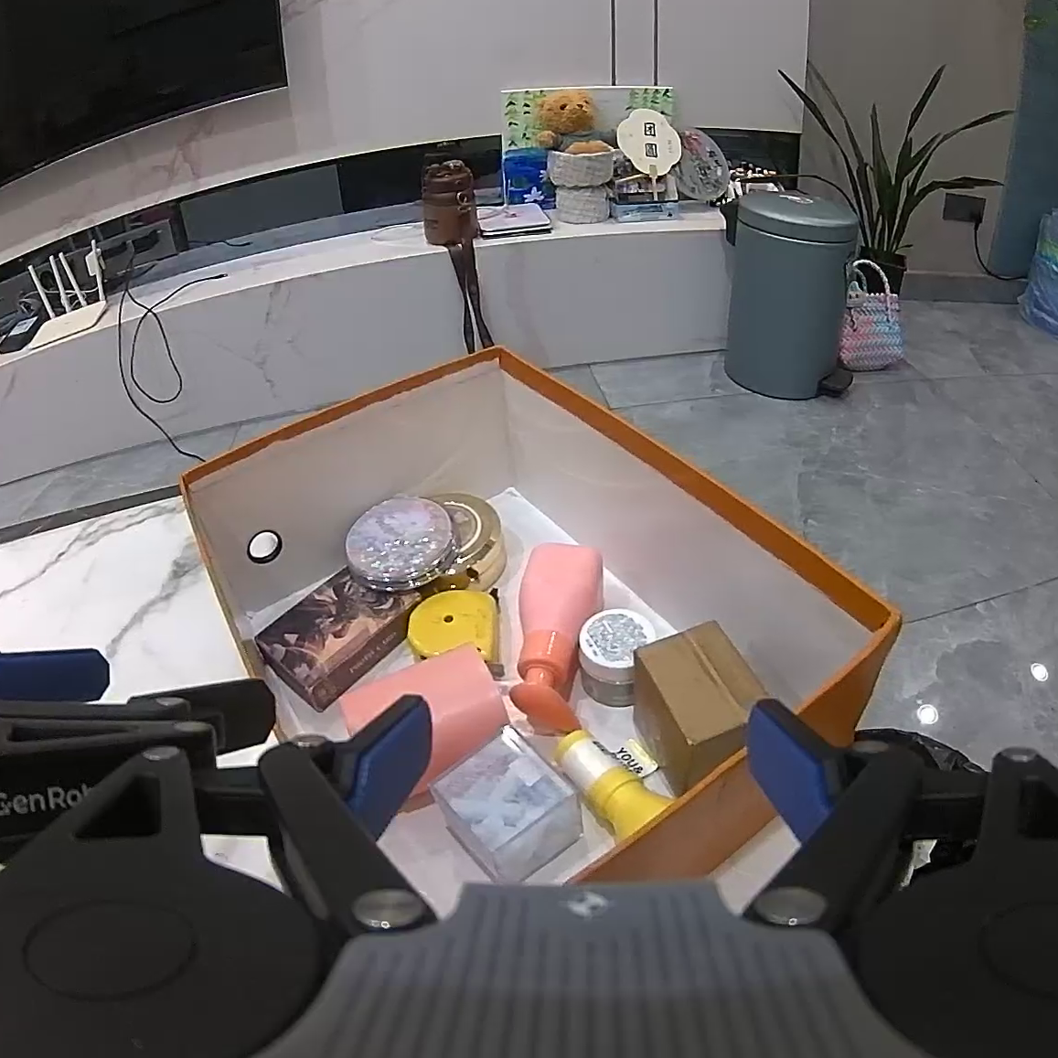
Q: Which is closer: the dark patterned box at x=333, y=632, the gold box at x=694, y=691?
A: In the depth comparison of the dark patterned box at x=333, y=632 and the gold box at x=694, y=691, the closer one is the gold box.
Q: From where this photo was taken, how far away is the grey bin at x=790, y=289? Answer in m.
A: In this image, the depth of the grey bin at x=790, y=289 is roughly 1.228 m.
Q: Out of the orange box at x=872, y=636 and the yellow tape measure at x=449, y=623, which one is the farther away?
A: Of the orange box at x=872, y=636 and the yellow tape measure at x=449, y=623, the camera is farther from the yellow tape measure.
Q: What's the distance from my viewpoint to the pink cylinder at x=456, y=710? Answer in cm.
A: From the lens, the pink cylinder at x=456, y=710 is about 29.5 cm away.
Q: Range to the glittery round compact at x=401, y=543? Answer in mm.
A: The glittery round compact at x=401, y=543 sits 394 mm from the camera.
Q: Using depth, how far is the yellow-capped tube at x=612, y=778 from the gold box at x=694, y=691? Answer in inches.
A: Measured in 3D, the distance from the yellow-capped tube at x=612, y=778 to the gold box at x=694, y=691 is 2.2 in.
